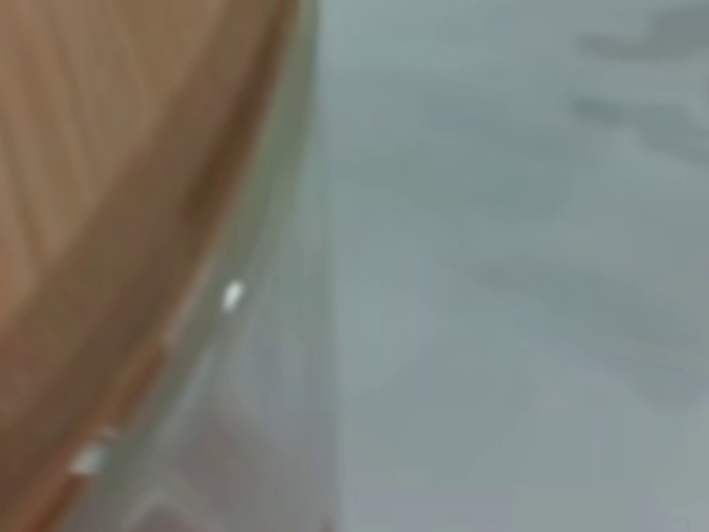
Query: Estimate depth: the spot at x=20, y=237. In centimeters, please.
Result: Approximately 6.4 cm
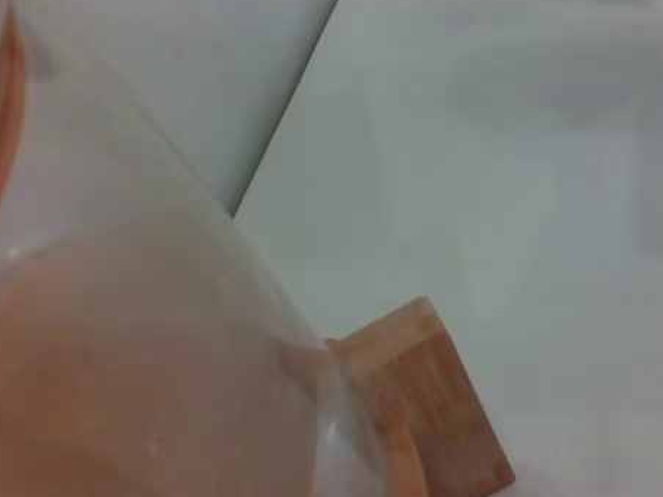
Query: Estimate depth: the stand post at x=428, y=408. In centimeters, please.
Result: Approximately 27.3 cm
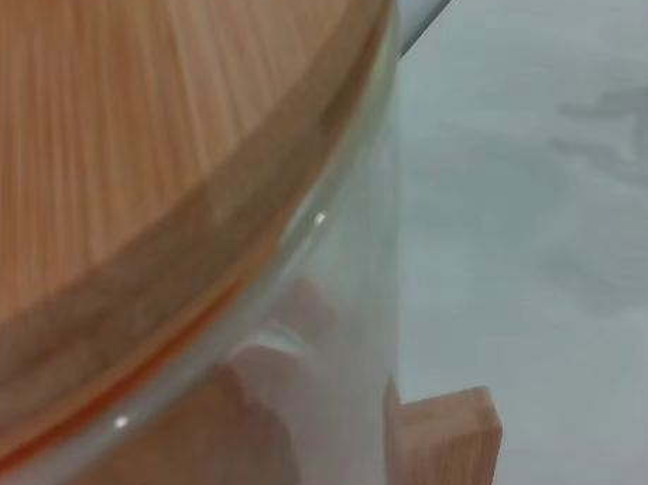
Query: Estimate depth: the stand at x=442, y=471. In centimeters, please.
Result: Approximately 24.7 cm
